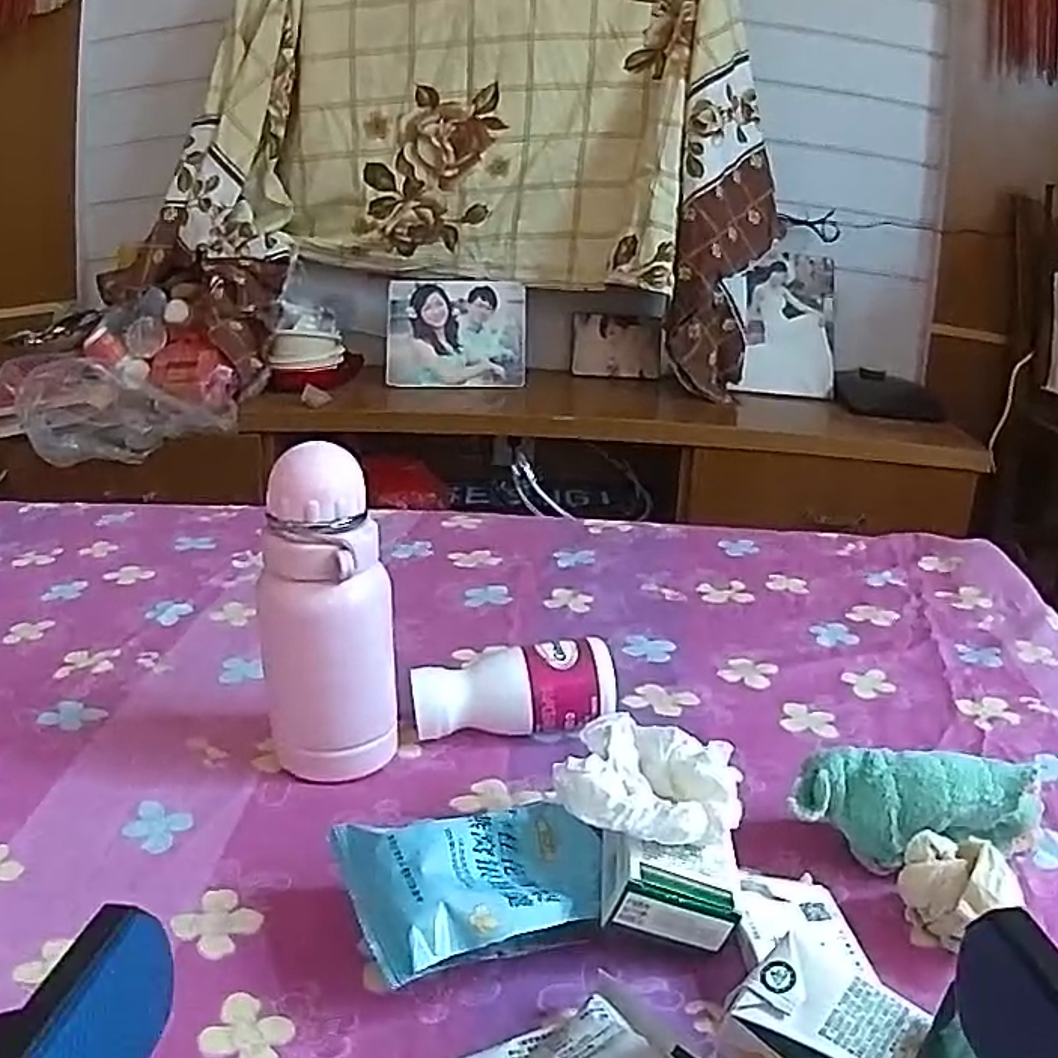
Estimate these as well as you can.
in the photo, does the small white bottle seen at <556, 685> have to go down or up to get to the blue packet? Down.
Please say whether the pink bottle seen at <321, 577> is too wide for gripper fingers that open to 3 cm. Yep.
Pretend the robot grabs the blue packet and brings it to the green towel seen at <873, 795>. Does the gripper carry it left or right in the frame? Right.
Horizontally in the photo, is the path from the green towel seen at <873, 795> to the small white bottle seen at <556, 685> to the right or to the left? Left.
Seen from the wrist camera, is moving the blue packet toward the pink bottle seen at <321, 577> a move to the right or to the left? Left.
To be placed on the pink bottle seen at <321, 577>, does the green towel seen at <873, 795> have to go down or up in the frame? Up.
